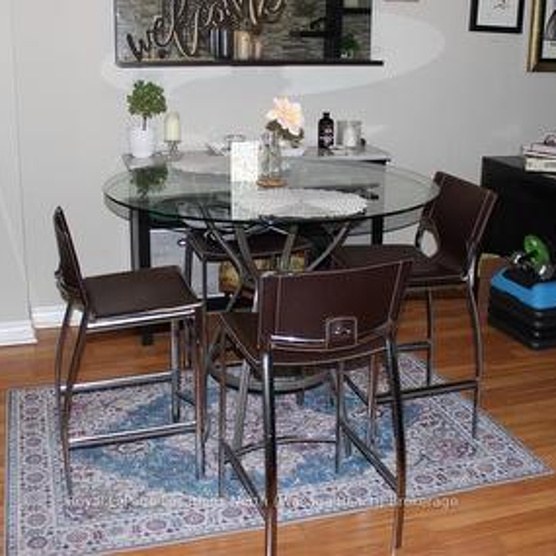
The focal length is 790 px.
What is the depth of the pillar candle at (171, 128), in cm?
360.2
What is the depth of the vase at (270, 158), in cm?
286.3
